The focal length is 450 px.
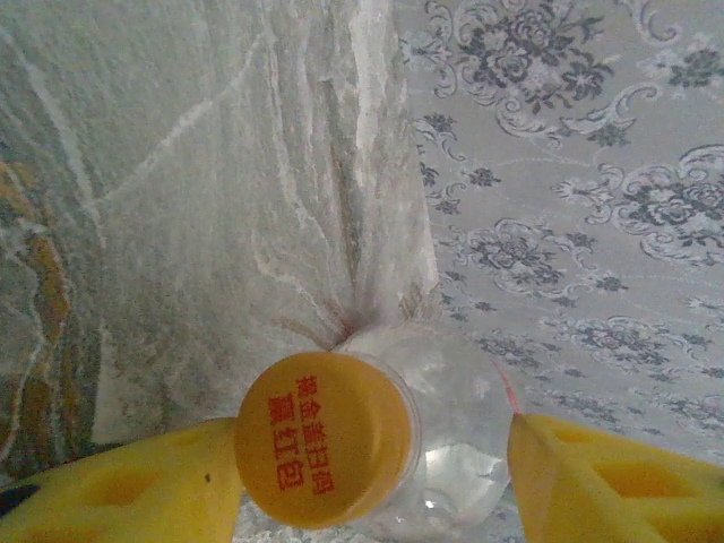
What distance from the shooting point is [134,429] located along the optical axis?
0.267 feet

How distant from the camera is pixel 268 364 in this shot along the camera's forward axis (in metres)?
0.114

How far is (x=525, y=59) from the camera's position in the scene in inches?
5.80

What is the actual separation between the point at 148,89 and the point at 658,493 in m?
0.099

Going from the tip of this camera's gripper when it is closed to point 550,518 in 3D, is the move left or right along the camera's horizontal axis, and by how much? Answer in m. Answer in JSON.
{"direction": "right", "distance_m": 0.029}

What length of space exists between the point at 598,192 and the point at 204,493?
6.86 inches

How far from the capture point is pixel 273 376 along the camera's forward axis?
0.080m

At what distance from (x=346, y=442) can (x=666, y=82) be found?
0.142 m

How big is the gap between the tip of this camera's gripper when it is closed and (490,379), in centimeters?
4.2

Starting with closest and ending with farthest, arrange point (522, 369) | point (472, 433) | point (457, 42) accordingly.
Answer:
1. point (472, 433)
2. point (457, 42)
3. point (522, 369)

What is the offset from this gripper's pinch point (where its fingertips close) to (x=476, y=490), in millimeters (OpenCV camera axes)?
(25, 18, 14)

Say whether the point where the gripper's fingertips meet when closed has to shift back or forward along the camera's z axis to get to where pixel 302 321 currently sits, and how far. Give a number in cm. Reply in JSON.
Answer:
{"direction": "forward", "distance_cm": 3.1}

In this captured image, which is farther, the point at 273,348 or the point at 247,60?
the point at 273,348

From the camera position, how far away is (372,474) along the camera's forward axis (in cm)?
7.0

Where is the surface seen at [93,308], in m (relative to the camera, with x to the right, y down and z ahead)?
(-0.043, 0.006, 0.068)

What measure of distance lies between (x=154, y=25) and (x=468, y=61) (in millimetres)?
120

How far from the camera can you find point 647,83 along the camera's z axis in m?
0.137

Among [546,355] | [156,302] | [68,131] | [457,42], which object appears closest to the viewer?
[68,131]

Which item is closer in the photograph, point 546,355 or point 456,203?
point 456,203

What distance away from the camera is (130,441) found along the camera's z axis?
0.267 ft

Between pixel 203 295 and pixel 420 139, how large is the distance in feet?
0.459

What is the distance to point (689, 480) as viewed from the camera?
0.205 feet

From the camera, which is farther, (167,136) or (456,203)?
(456,203)

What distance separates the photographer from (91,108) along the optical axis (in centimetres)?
6.0

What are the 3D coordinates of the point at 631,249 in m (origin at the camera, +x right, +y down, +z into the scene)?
(0.117, -0.010, 0.195)

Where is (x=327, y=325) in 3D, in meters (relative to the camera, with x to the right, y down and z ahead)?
(-0.012, 0.016, 0.137)

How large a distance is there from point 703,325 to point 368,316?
171 mm
